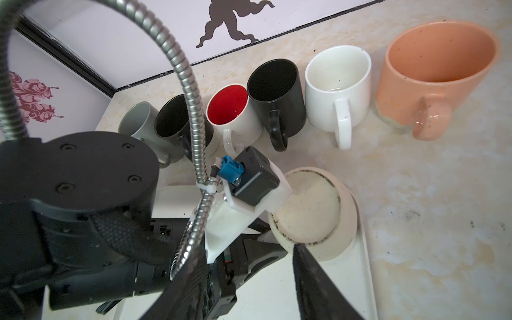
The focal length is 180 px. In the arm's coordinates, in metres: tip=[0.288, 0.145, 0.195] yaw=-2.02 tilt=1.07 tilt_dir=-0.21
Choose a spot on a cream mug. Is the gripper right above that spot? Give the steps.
Cream mug: pixel (310, 211)
Spot straight below the gripper: (301, 263)
Error right in the image: about 0.030 m
Error up in the image: about 0.038 m
Image right, in the arm's axes = (cos(yaw), sin(yaw)) = (cos(-2.02), sin(-2.02)) = (-0.434, -0.901)
Image up, in the arm's axes = (-sin(yaw), cos(yaw)) = (0.901, -0.434)
Move = error right * image right + error up * image up = 0.030 * (-0.434, -0.901) + 0.038 * (0.901, -0.434) = (0.021, -0.044) m
New position = tip + move = (0.288, 0.145) + (0.021, -0.044) = (0.309, 0.101) m
Length of the move = sqrt(0.021^2 + (-0.044)^2) = 0.049 m
Lined up (within 0.02 m)? 0.049 >= 0.02, so no
